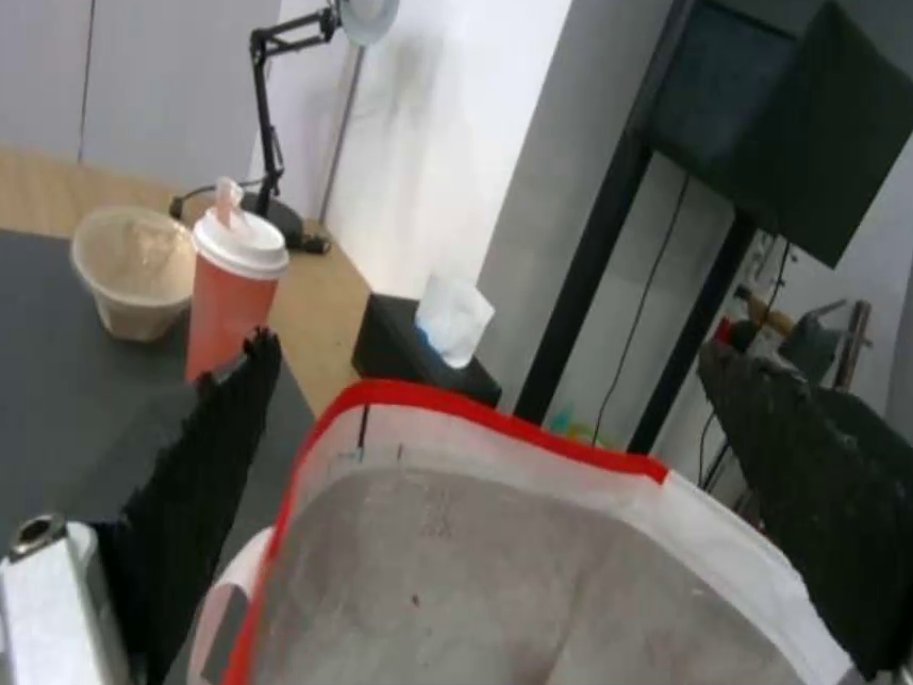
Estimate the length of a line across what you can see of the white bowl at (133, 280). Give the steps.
Actual span ≈ 17.3 cm
Endpoints: (133, 208), (133, 340)
Apparent span = 340 - 208 = 132 px
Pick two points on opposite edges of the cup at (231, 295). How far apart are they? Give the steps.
Actual span ≈ 7.1 cm
Endpoints: (193, 294), (272, 298)
Apparent span = √((272 - 193)² + (298 - 294)²) = 79 px
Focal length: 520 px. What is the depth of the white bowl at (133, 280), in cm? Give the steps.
Distance = focal length · actual span / apparent span = 520 · 17.3 / 132 = 68.2 cm
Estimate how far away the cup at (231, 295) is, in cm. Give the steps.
Distance = focal length · actual span / apparent span = 520 · 7.1 / 79 = 46.7 cm
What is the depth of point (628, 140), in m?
0.782
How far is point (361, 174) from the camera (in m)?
1.131
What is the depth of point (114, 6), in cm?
117.2
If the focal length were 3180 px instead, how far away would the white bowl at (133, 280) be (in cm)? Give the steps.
Distance = focal length · actual span / apparent span = 3180 · 17.3 / 132 = 416.8 cm
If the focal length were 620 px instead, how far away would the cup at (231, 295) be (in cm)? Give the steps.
Distance = focal length · actual span / apparent span = 620 · 7.1 / 79 = 55.7 cm
